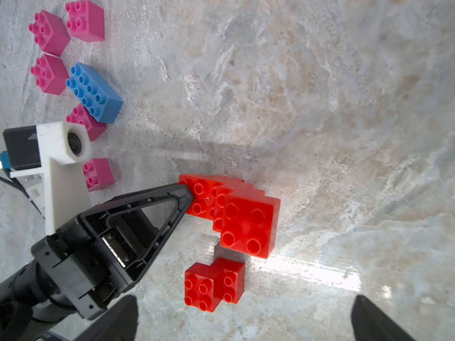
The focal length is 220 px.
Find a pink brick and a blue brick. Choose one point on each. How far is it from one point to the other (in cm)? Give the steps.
Pink brick: at (86, 22), depth ~ 24.1 cm
Blue brick: at (88, 86), depth ~ 24.7 cm
Gap across the image ~ 6.4 cm
Depth gap = 24.7 - 24.1 = 0.6 cm
Total distance = sqrt(gap across the image**2 + depth gap**2) = sqrt(6.4**2 + 0.6**2) = 6.4 cm
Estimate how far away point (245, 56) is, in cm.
20.4
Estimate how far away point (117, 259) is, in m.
0.17
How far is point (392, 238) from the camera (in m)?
0.18
